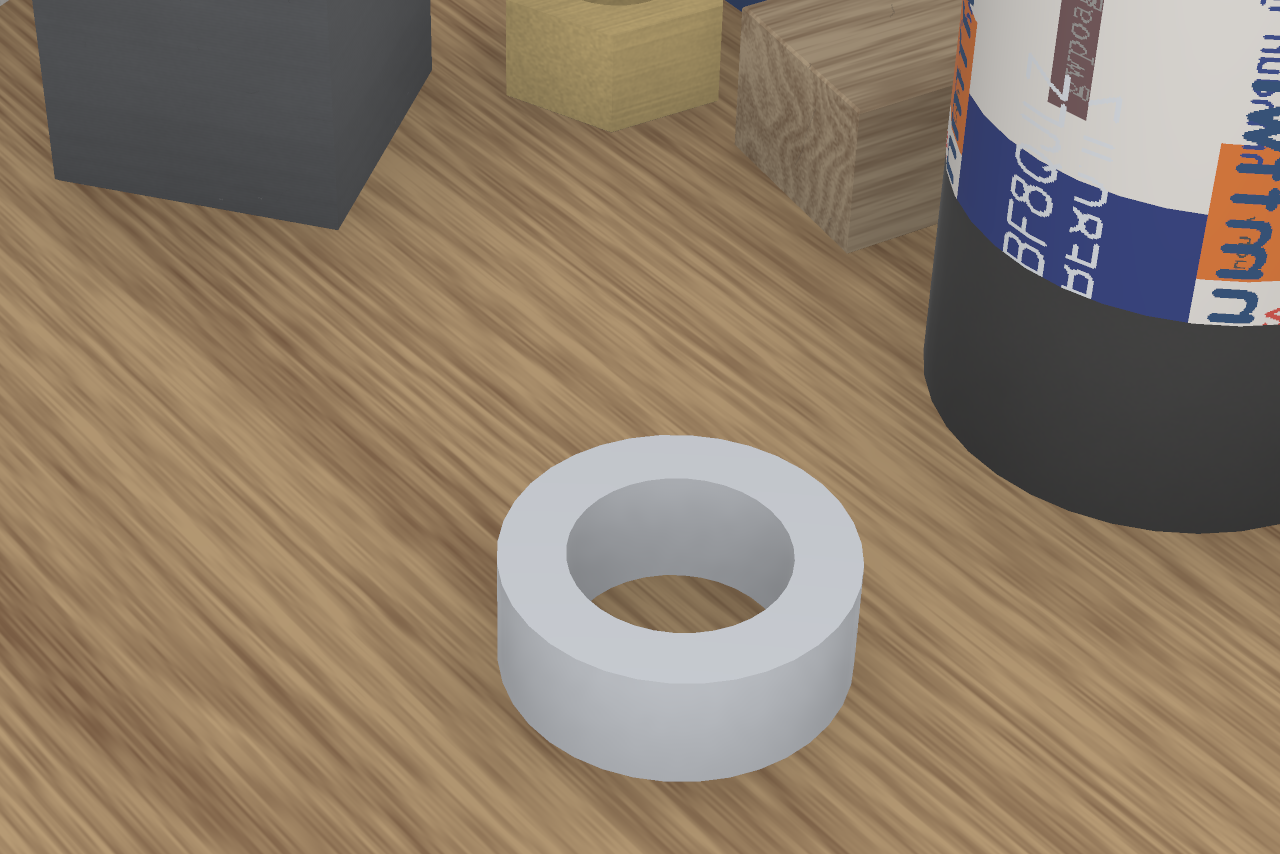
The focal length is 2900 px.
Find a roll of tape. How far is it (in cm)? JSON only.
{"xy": [669, 679], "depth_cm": 38.6}
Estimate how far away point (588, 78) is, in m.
0.513
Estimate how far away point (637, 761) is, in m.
0.396
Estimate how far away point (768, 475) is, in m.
0.419
